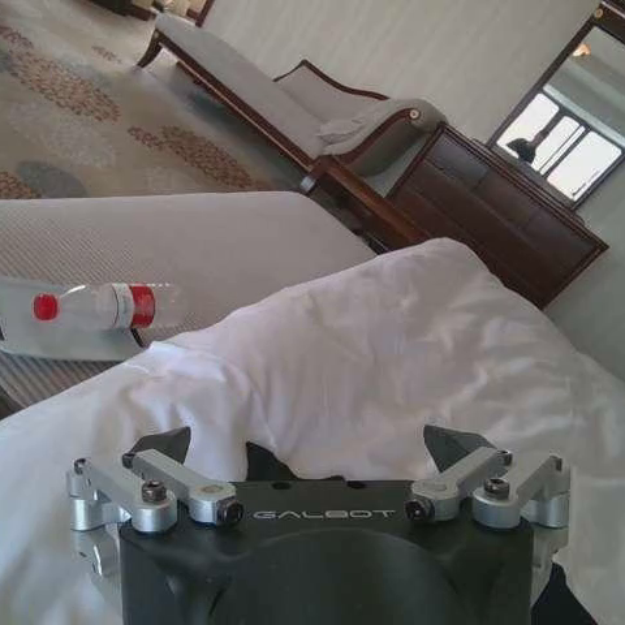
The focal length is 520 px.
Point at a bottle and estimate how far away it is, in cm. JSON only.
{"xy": [117, 305], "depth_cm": 67.0}
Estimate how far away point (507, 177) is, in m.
2.878
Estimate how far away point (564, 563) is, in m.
0.583
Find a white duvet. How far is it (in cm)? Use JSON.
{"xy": [332, 371], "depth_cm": 56.9}
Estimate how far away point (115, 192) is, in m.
1.980
